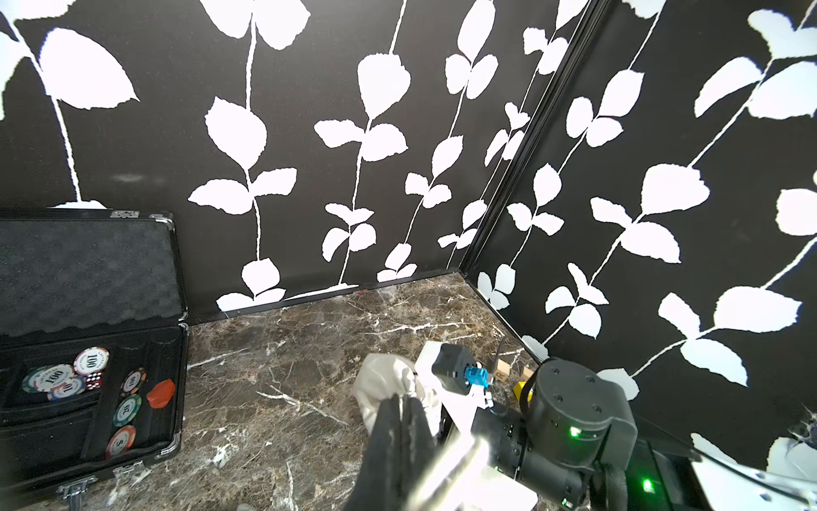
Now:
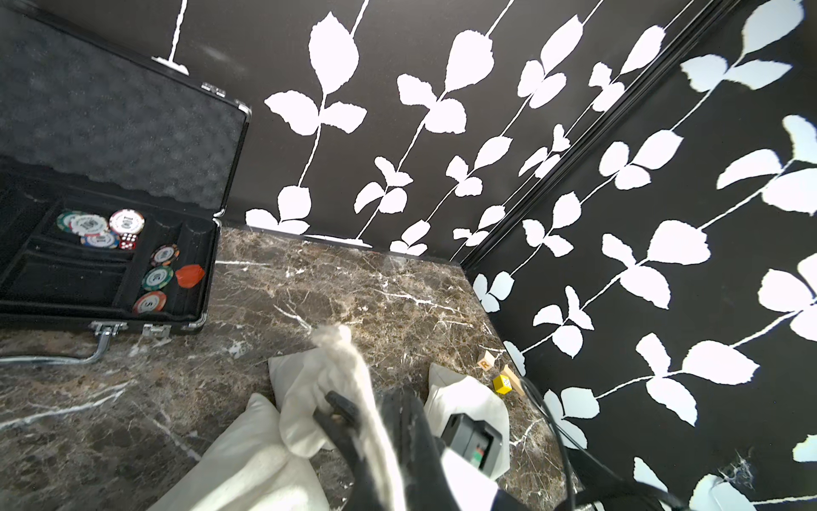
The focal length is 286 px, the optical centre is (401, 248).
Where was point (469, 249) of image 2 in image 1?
[463, 250]
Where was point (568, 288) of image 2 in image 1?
[571, 265]
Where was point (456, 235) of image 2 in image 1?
[443, 243]
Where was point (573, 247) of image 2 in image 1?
[563, 221]
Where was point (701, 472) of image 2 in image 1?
[770, 436]
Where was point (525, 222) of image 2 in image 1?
[509, 208]
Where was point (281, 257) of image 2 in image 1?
[260, 335]
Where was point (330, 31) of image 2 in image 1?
[224, 113]
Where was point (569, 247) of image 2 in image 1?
[560, 222]
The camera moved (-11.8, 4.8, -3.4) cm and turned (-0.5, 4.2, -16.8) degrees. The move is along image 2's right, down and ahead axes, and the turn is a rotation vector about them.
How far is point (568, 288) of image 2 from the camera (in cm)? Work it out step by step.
In image 1: (571, 265)
Lens distortion: small
Without the rotation = (571, 265) rotated by (0.5, -4.2, 16.8) degrees = (533, 305)
Disparity in x = 533 - 568 = -35 px
Pixels from centre = 533 - 401 = 132 px
Depth = (focal length * move right - pixels from centre * move ahead) / disparity = (286 * (-11.8) - 132 * (-3.4)) / (-35) = (-3374.8 - (-448.8)) / (-35) = -2926 / (-35) = 83.6 cm
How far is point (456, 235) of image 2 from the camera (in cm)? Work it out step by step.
In image 1: (443, 243)
Lens distortion: small
Without the rotation = (443, 243) rotated by (0.5, -4.2, 16.8) degrees = (422, 250)
Disparity in x = 422 - 456 = -34 px
Pixels from centre = 422 - 401 = 21 px
Depth = (focal length * move right - pixels from centre * move ahead) / disparity = (286 * (-11.8) - 21 * (-3.4)) / (-34) = (-3374.8 - (-71.4)) / (-34) = -3303.4 / (-34) = 97.2 cm
